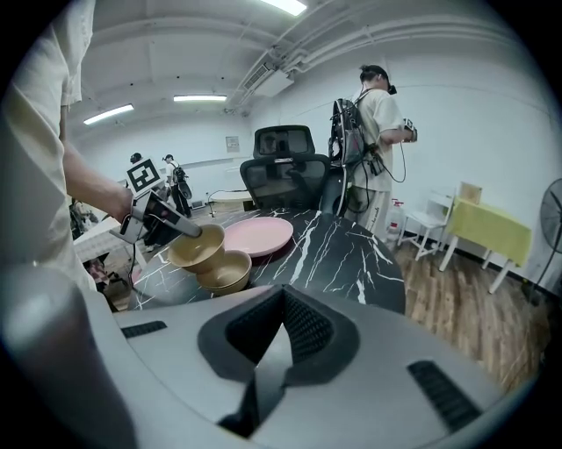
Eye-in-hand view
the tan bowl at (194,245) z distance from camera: 25 centimeters
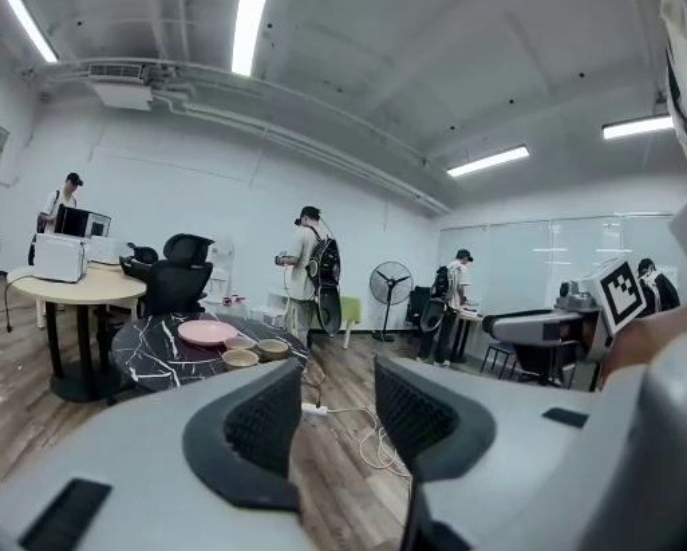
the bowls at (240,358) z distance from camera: 62 centimeters
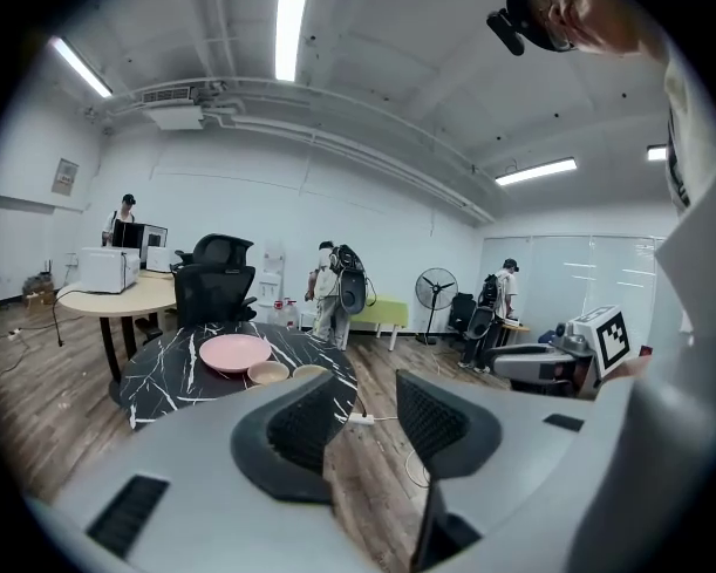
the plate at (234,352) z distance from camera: 55 centimeters
